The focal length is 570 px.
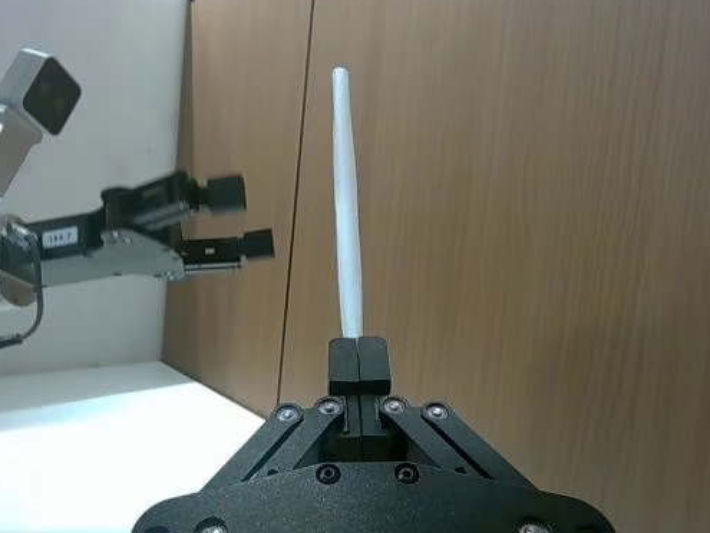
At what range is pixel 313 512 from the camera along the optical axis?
0.110 meters

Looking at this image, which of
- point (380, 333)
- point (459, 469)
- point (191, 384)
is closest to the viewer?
point (459, 469)

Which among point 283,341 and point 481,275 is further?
point 283,341

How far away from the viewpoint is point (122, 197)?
29.9 cm

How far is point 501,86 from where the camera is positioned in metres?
0.529

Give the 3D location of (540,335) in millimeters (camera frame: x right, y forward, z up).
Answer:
(163, 507, -62)

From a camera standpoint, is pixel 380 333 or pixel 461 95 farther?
pixel 380 333

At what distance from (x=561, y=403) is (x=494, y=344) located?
7.9cm

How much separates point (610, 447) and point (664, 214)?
0.190m

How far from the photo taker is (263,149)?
0.793m

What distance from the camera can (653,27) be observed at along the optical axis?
0.438m

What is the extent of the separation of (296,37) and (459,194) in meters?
0.339

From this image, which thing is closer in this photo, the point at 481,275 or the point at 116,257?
the point at 116,257

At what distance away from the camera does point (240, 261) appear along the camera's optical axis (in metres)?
0.366

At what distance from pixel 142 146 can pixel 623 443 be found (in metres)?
0.798

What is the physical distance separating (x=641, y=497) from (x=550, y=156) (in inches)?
11.21

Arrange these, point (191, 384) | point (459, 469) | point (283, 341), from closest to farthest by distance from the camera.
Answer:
point (459, 469), point (283, 341), point (191, 384)

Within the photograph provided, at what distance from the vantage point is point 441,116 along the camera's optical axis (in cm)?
57.8

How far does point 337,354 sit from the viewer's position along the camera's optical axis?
17.0cm

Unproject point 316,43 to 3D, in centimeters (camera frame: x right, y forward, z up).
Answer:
(-4.9, 70.8, 28.1)

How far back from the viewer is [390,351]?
0.628m

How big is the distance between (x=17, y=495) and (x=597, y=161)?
23.80 inches

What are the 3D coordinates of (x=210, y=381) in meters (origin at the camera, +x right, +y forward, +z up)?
(-0.237, 0.906, -0.189)
